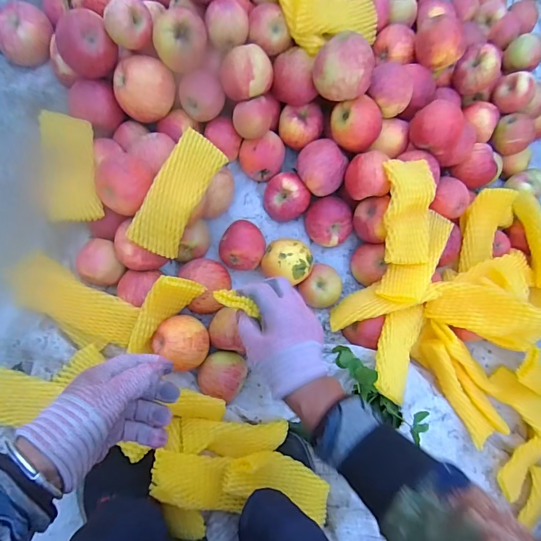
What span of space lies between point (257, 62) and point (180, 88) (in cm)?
11.2

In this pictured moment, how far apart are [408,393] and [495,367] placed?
218 mm

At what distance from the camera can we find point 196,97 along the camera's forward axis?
529mm

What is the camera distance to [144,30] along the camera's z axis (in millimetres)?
490

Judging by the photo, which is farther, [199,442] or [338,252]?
[338,252]

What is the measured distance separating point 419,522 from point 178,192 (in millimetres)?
413

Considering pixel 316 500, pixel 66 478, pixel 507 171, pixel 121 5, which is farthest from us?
pixel 507 171

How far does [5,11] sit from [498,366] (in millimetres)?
907

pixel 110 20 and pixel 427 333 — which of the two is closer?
pixel 110 20

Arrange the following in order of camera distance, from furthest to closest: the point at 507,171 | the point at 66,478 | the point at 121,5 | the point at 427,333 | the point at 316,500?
1. the point at 507,171
2. the point at 427,333
3. the point at 316,500
4. the point at 121,5
5. the point at 66,478

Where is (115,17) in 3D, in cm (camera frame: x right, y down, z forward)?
(-18.4, -30.0, 46.8)

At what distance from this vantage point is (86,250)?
0.51 metres

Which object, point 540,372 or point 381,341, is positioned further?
point 540,372

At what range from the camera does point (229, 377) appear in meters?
0.51

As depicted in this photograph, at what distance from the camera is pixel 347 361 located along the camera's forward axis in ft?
1.58

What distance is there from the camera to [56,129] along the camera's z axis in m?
0.50

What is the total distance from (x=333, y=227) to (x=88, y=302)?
36.1 centimetres

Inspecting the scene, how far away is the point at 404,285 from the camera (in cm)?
53.0

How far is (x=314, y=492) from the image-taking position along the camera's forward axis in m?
0.52

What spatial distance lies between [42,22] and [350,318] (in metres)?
0.59

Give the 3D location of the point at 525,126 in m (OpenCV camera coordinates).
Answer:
(0.418, -0.235, 0.625)

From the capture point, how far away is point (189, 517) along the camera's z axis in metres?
0.48

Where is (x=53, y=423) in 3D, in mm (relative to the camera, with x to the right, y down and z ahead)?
(-164, 117, 288)
